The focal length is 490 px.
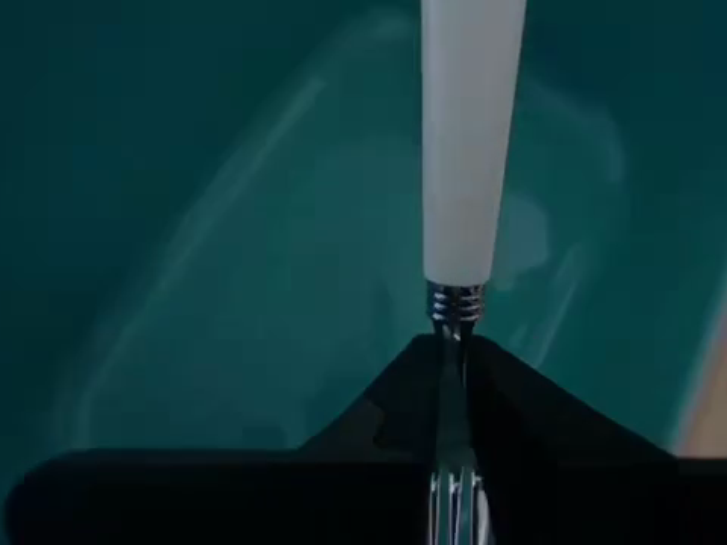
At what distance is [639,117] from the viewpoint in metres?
0.190

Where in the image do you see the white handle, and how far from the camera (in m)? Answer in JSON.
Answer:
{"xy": [468, 137], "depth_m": 0.075}

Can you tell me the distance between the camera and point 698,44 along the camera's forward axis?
16.0 cm

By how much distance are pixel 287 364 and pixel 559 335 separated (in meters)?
0.105

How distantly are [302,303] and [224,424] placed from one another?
51 millimetres

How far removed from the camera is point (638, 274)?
6.41 inches

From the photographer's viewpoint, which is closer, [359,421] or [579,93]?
[359,421]

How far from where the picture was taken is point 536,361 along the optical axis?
185 mm

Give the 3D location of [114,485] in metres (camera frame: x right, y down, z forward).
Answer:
(-0.017, 0.015, 0.036)

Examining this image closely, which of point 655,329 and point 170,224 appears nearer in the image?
point 655,329

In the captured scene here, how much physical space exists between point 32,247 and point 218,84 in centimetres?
8.0

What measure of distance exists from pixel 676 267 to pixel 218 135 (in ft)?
0.547

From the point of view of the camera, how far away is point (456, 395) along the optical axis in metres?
0.086

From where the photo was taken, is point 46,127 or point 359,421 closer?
point 359,421

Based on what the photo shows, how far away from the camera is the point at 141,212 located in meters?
0.176

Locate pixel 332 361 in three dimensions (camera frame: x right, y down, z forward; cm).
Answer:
(-1.1, 3.3, 18.5)

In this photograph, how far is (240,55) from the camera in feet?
0.594

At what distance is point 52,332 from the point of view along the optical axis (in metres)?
0.165
